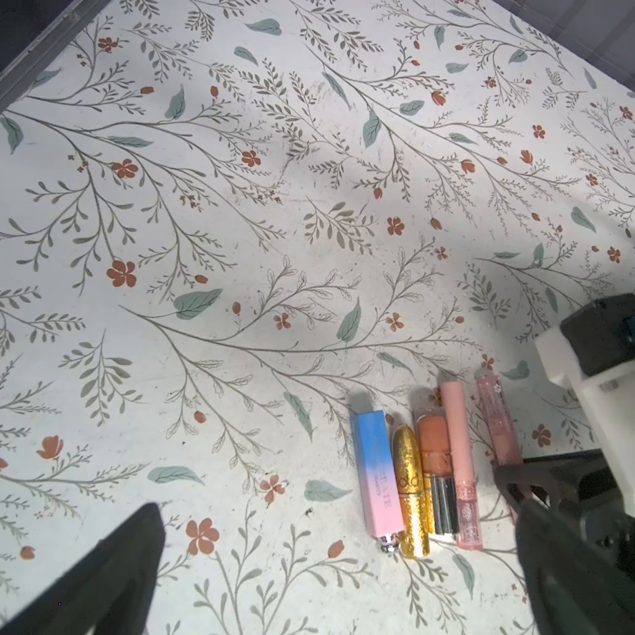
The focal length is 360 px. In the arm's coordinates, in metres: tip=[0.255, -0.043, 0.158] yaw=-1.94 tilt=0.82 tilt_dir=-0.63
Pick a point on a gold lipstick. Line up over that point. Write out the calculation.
Gold lipstick: at (406, 444)
Spot straight below the gripper: (277, 474)
Offset right in the image: about 0.084 m
Offset up in the image: about 0.016 m
Image right, in the arm's axes = (cos(yaw), sin(yaw)) = (cos(-1.94), sin(-1.94)) = (-0.361, -0.933)
Image up, in the arm's axes = (-sin(yaw), cos(yaw)) = (0.933, -0.361)
Move = offset right * image right + offset up * image up = 0.084 * (-0.361, -0.933) + 0.016 * (0.933, -0.361) = (-0.015, -0.084) m
Target = tip + move = (0.255, -0.043) + (-0.015, -0.084) = (0.240, -0.127) m
Distance to move = sqrt((-0.015)^2 + (-0.084)^2) = 0.085 m
Lined up before moving (within 0.02 m)? 0.085 >= 0.02, so no
